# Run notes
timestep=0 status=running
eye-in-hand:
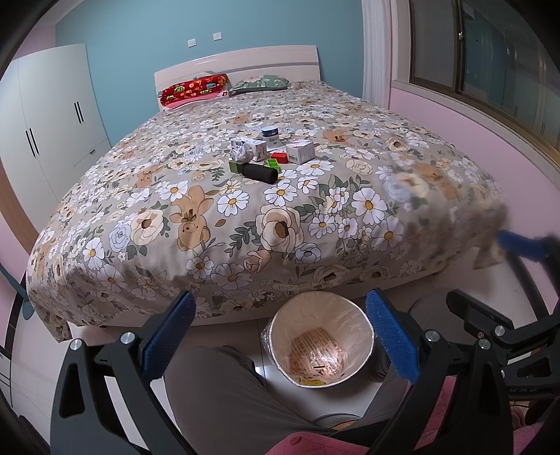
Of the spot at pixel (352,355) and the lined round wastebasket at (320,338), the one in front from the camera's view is the spot at pixel (352,355).
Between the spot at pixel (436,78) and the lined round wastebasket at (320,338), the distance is two hundred seventeen centimetres.
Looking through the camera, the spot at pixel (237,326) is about seventy-seven centimetres away.
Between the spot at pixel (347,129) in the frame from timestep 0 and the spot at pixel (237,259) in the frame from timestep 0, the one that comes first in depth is the spot at pixel (237,259) in the frame from timestep 0.
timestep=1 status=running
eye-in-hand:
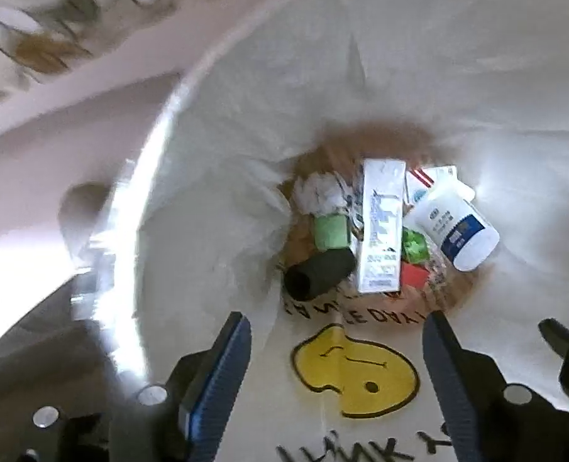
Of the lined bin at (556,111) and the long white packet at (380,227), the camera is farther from the long white packet.
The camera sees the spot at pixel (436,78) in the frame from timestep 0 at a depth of one hundred fourteen centimetres.
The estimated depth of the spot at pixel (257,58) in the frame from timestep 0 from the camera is one hundred sixty-seven centimetres.
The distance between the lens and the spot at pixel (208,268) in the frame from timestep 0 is thirty-eight centimetres.
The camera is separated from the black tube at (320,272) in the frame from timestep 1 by thirty-two centimetres.
